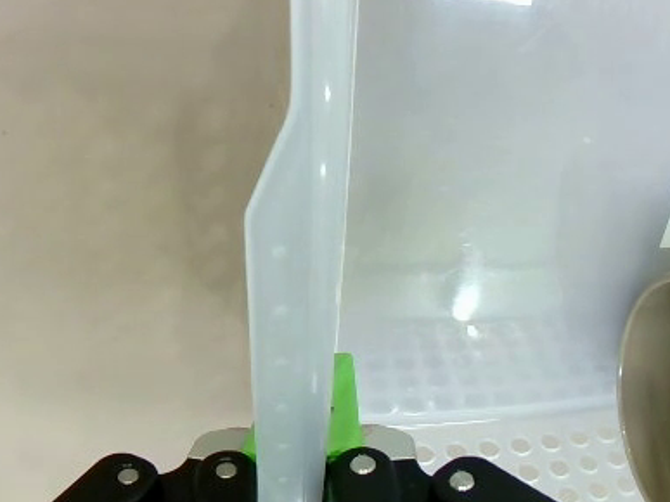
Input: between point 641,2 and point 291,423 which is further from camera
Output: point 641,2
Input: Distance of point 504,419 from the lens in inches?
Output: 8.7
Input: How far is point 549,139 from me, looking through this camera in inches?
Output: 6.2
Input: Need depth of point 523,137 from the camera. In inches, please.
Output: 6.1
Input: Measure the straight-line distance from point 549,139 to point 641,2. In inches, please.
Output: 1.7
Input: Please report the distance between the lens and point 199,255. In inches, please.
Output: 7.0
